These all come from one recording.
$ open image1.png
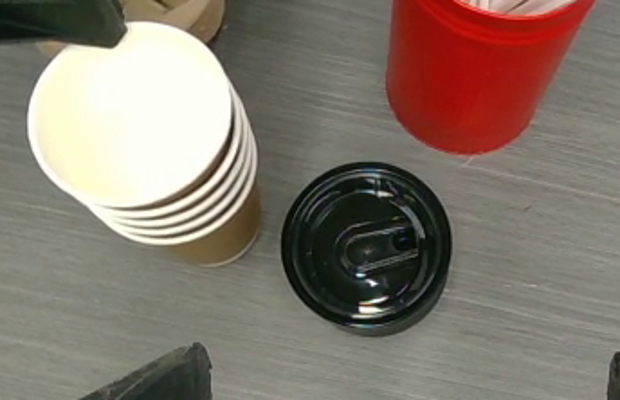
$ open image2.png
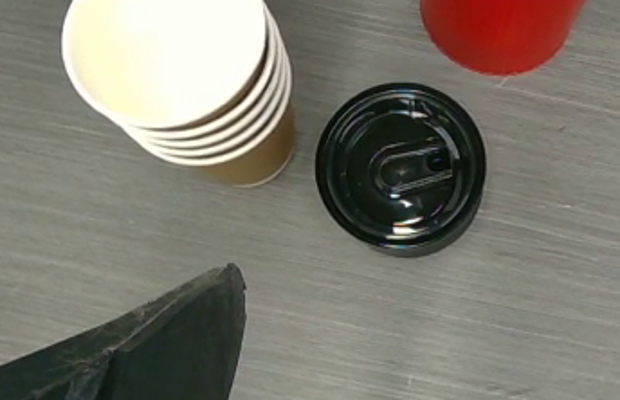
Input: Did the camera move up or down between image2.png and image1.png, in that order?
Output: Up
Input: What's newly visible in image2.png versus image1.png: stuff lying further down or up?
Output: Down
